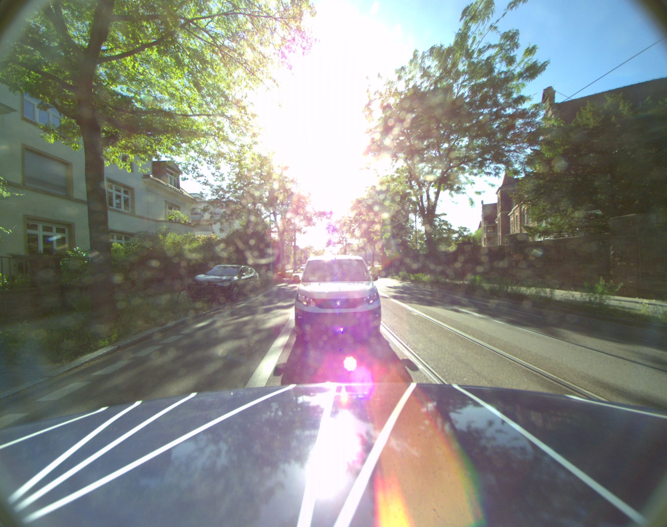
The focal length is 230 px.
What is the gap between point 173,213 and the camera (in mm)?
20870

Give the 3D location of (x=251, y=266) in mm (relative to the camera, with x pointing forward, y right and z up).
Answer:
(27009, -9629, -100)

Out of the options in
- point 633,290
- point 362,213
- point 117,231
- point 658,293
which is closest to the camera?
point 658,293

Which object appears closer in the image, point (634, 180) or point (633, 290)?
point (633, 290)

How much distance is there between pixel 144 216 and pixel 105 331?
16.0 m

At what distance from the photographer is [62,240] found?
515 inches

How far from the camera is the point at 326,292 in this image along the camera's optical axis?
4.74 metres

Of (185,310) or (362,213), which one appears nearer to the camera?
(185,310)

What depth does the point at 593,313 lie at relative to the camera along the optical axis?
20.5 feet

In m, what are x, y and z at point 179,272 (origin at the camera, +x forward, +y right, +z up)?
(13.38, -8.89, -0.38)

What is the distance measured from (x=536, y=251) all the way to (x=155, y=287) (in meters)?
18.7

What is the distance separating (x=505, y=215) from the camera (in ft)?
181

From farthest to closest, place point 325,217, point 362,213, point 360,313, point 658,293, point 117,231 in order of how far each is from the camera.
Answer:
point 325,217
point 362,213
point 117,231
point 658,293
point 360,313

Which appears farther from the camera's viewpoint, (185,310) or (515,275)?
(515,275)

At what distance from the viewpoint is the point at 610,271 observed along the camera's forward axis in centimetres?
847

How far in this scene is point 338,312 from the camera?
4219 mm

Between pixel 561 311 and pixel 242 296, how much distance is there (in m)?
12.0

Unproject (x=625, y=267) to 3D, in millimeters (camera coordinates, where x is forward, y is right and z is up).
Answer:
(7959, 9891, -43)

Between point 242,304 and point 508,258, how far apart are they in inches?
560

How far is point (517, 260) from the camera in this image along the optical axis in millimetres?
12487

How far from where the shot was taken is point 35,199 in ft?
35.6

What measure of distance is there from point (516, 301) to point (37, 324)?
15.0m

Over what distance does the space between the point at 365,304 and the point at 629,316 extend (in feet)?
22.7
